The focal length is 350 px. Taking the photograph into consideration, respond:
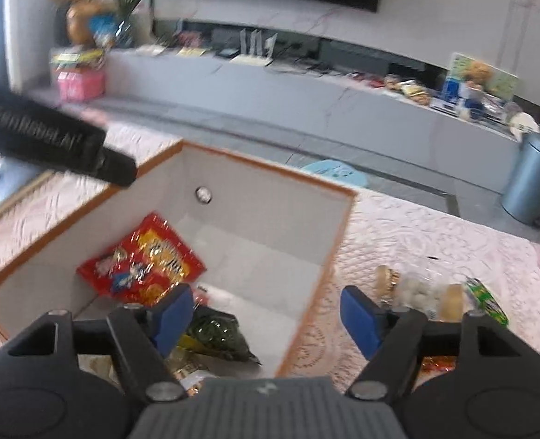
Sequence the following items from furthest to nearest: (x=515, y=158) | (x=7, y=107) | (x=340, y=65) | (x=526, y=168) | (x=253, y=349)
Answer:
1. (x=340, y=65)
2. (x=515, y=158)
3. (x=526, y=168)
4. (x=253, y=349)
5. (x=7, y=107)

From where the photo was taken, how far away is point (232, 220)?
43.2 centimetres

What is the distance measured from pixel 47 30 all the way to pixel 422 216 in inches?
114.49

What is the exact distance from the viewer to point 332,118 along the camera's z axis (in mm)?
1680

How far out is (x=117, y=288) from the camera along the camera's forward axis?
304 millimetres

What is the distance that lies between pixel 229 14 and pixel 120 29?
29.06 inches

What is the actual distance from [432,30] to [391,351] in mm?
1891

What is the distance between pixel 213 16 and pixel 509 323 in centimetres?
208.1

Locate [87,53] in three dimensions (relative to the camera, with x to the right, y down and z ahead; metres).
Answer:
(-1.170, -1.051, 1.823)

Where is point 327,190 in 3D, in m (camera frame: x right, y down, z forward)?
(0.059, -0.029, 0.355)

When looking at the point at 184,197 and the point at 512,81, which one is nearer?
the point at 184,197

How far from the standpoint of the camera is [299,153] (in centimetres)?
160.6

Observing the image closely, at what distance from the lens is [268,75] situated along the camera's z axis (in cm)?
166.1

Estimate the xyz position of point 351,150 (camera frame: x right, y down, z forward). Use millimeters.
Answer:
(406, -342, 1689)

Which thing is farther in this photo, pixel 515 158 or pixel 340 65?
pixel 340 65

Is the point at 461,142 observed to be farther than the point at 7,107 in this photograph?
Yes

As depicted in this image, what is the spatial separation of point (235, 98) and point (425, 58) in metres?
1.049

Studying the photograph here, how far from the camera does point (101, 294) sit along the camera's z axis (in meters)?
0.297

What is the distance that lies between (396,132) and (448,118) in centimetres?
27.5

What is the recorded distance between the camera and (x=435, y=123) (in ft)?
4.899

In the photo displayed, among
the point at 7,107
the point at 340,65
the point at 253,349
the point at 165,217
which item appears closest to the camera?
the point at 7,107

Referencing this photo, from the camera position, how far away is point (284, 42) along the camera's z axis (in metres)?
1.770

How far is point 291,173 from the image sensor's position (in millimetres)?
366
